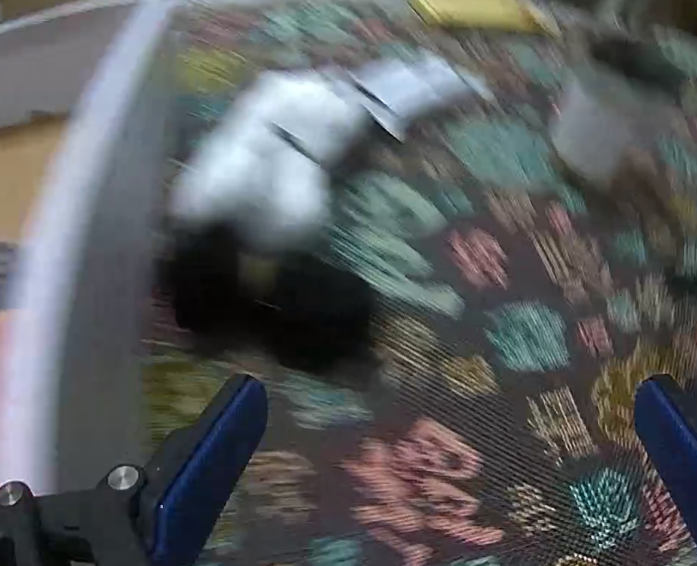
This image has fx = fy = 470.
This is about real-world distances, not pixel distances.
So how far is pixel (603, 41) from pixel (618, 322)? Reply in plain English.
Close to 21.4cm.
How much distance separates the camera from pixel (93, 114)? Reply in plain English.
21.0cm, roughly.
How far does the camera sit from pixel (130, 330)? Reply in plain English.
Maybe 21.9cm.
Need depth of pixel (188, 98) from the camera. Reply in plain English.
Estimated at 39.8cm.
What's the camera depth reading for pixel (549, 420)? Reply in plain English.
Roughly 22.4cm from the viewpoint.
